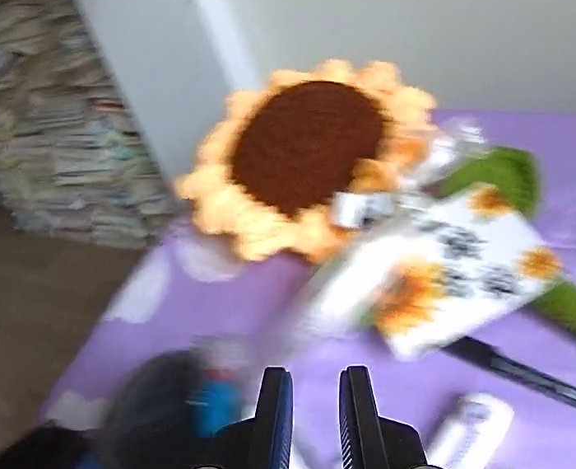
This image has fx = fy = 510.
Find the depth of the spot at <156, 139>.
The photo places the spot at <156, 139> at a depth of 89.8 centimeters.
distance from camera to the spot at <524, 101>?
In camera coordinates, the spot at <524, 101> has a depth of 63.4 centimeters.
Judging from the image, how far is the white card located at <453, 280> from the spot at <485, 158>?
Straight-line distance, the white card located at <453, 280> to the spot at <485, 158>: 11.3 centimeters.
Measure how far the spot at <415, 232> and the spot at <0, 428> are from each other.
distance from the spot at <415, 232> to the spot at <0, 428> is roughly 117.9 centimeters
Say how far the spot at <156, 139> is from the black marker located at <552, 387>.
Taking depth into account, the spot at <156, 139> and the black marker located at <552, 387> are 80.3 centimeters apart.
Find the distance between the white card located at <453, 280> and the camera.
The distance between the lens and the white card located at <453, 280> is 28.8 centimeters.
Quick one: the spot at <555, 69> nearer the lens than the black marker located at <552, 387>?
Nope
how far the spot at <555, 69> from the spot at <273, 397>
The spot at <273, 397> lies at a distance from the spot at <555, 69> of about 64.5 centimeters.
